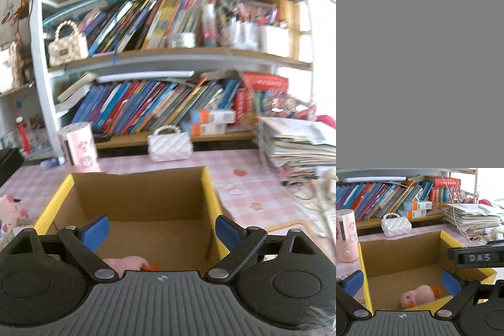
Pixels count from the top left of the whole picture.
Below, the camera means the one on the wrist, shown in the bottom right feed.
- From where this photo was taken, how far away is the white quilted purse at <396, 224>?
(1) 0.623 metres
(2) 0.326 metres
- 1
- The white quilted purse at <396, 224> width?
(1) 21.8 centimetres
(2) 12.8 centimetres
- 2
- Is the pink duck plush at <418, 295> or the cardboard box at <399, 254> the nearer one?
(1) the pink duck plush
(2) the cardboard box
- 1
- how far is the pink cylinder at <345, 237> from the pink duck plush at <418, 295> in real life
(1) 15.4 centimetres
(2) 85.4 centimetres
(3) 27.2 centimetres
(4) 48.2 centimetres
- 3
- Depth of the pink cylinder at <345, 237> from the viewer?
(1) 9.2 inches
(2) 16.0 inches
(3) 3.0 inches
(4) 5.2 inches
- 2
